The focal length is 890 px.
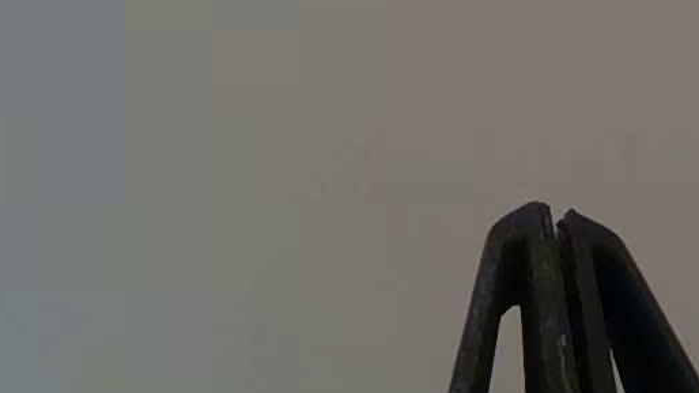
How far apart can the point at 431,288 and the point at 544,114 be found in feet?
0.48

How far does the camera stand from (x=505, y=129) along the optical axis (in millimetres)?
487

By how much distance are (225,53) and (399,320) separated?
0.21 m

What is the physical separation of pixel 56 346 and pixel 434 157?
317 millimetres

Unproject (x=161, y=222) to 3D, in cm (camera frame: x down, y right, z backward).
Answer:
(1.8, -11.4, -56.2)

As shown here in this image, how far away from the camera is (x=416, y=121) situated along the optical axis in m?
0.49

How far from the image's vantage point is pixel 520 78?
46.7cm

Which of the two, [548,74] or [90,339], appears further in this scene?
[90,339]

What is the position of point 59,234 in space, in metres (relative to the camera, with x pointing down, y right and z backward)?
(0.026, -0.180, -0.580)

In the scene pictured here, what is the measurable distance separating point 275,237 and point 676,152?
247 millimetres

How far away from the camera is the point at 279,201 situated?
1.772 ft

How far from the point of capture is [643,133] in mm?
475

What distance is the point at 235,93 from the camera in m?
0.50

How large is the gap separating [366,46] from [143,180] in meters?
0.17

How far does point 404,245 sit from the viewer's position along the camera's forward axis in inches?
21.52

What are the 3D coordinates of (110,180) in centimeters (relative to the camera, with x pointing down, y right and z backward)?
(-0.8, -14.0, -54.8)

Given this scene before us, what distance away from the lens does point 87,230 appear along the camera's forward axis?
57.5 cm

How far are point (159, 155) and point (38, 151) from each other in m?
0.07

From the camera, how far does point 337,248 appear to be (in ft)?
1.82
